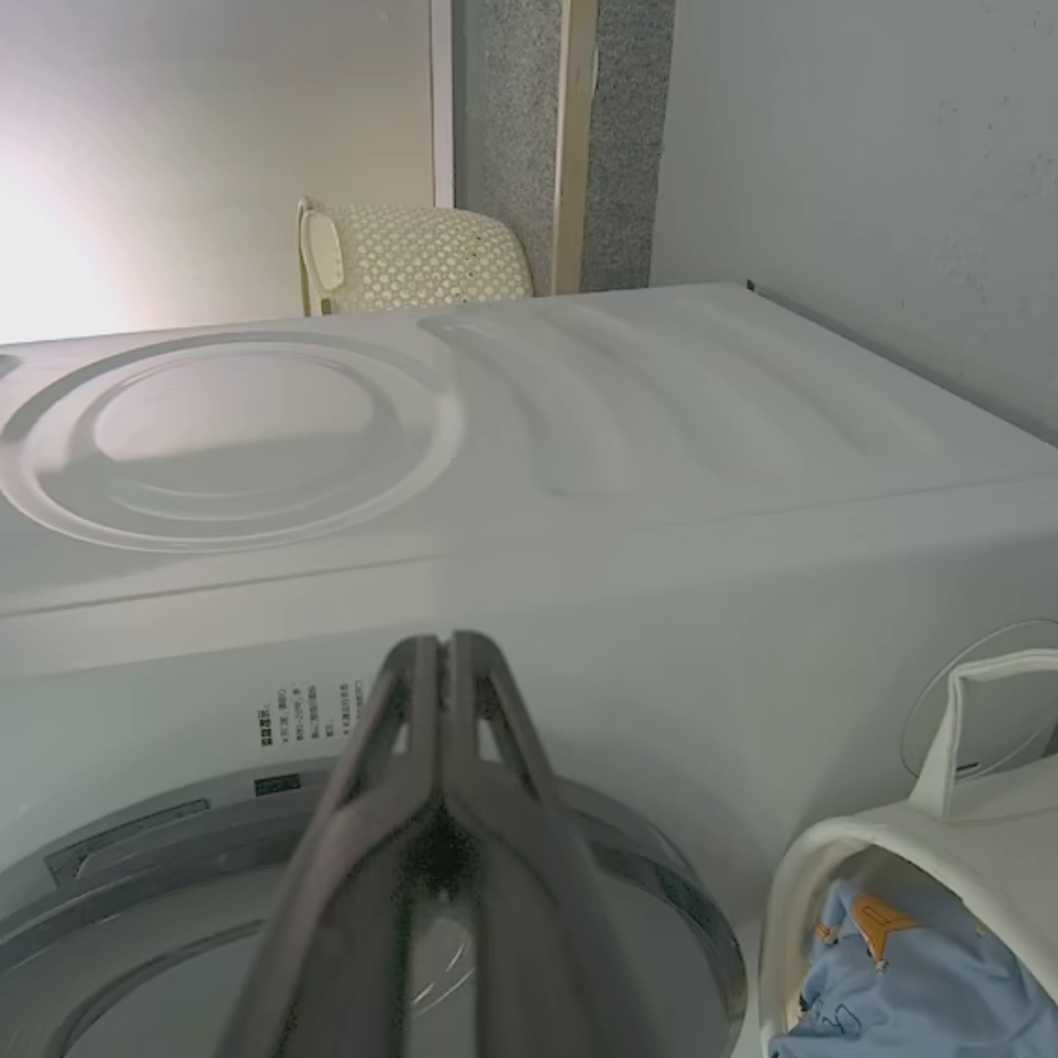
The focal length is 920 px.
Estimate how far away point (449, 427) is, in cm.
54.4
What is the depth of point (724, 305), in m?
0.781
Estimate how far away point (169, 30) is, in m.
1.116
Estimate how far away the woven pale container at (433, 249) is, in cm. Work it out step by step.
Real span ≈ 25.0 cm
Edges: (302, 257), (520, 244)
Span in the image = √((520 − 302)² + (257 − 244)²) = 218 px
Distance from the camera = focal length × real span ÷ span in the image = 920 × 25.0 ÷ 218 = 105.5 cm
